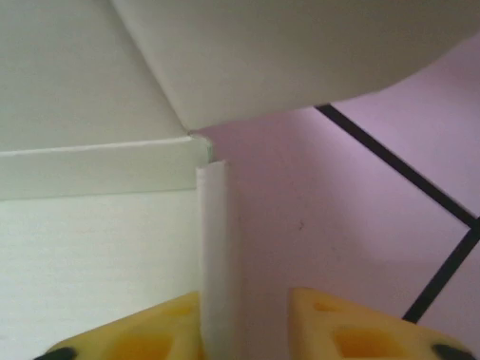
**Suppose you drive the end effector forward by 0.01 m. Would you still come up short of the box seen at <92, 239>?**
Yep

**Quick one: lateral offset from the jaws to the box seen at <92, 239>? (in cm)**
Left 4.7 cm

